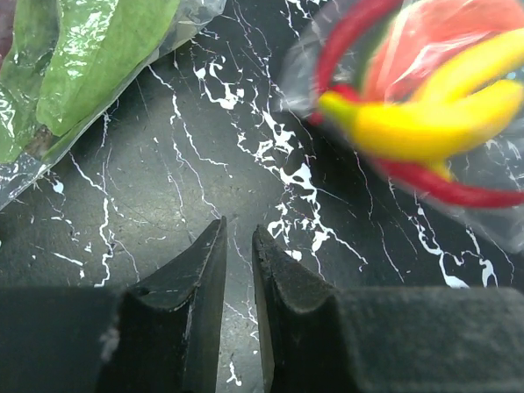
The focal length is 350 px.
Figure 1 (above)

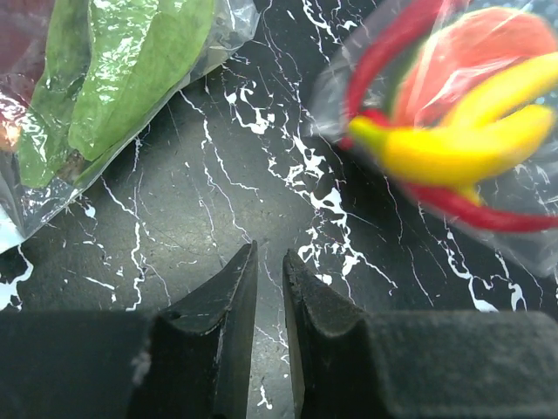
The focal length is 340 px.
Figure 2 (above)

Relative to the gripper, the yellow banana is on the right.
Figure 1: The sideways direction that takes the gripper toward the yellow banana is right.
